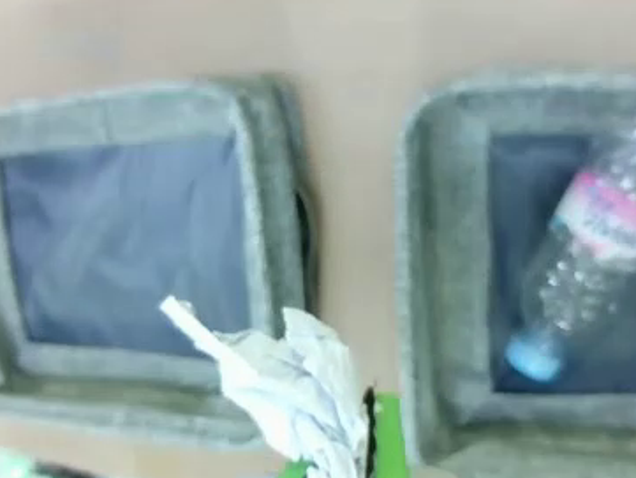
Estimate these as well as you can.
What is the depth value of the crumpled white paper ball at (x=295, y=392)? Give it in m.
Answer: 0.133 m.
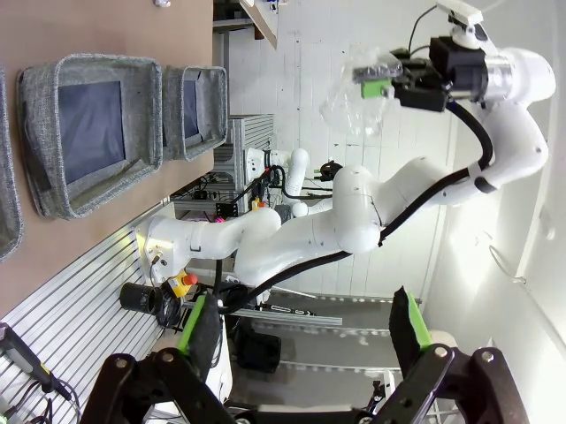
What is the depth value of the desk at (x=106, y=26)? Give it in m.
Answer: 0.450 m.
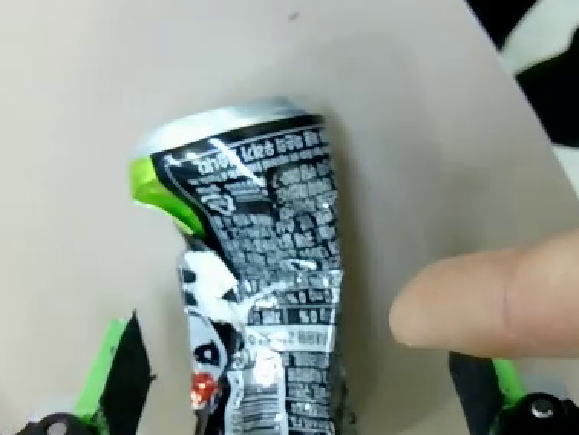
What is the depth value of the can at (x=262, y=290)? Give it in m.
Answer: 0.129 m.
